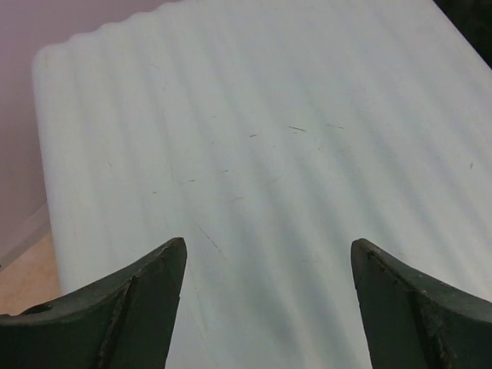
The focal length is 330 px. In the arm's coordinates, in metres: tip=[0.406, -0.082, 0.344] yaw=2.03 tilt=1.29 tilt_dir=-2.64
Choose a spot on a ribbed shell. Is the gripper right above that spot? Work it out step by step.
Ribbed shell: at (279, 145)
Going straight down, the gripper lands at: (290, 282)
Offset right in the picture ≈ -0.006 m
Offset up in the picture ≈ 0.106 m
Picture right, in the arm's axes = (cos(yaw), sin(yaw)) = (cos(2.03), sin(2.03)) = (-0.443, 0.896)
Picture up, in the arm's axes = (-sin(yaw), cos(yaw)) = (-0.896, -0.443)
Move = offset right · picture right + offset up · picture up = -0.006 · (-0.443, 0.896) + 0.106 · (-0.896, -0.443) = (-0.092, -0.052) m
Goal = tip + move = (0.406, -0.082) + (-0.092, -0.052) = (0.314, -0.134) m
Distance to move = √((-0.092)² + (-0.052)²) = 0.106 m
Lined up (within 0.02 m)? 0.106 ≥ 0.02, so no
